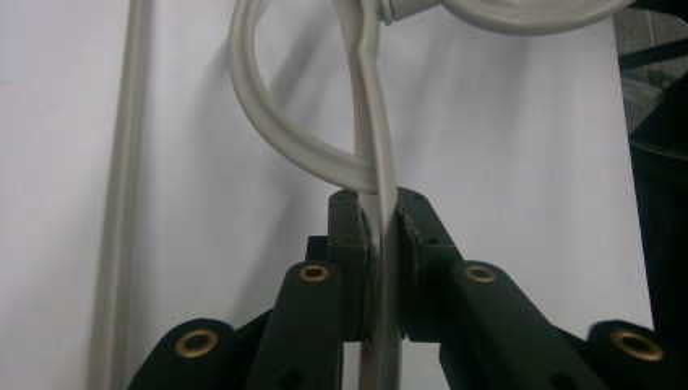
How far away does the surface at (288, 299) sit from the point where this was shot?
Options: 0.095 m | 0.061 m | 0.150 m | 0.039 m
=> 0.061 m
How far away does the surface at (401, 150) sit from the point where this was shot?
Options: 0.157 m | 0.666 m | 0.076 m | 0.324 m
=> 0.157 m
How far into the scene is the surface at (559, 106), counting from the camera?
Options: 0.091 m | 0.187 m | 0.131 m
=> 0.187 m
distance from camera to the surface at (52, 64)?
Options: 0.835 m | 0.150 m | 0.471 m | 0.266 m
=> 0.150 m
What's the range from the camera to the surface at (414, 153)?
Options: 0.504 m | 0.282 m | 0.158 m
=> 0.158 m
I want to know how far the surface at (103, 304) is from the surface at (559, 106).
Options: 0.138 m | 0.220 m
=> 0.220 m
Please identify which of the surface at (103, 304) and the surface at (614, 225) is nearest the camera.
Options: the surface at (103, 304) | the surface at (614, 225)
=> the surface at (103, 304)
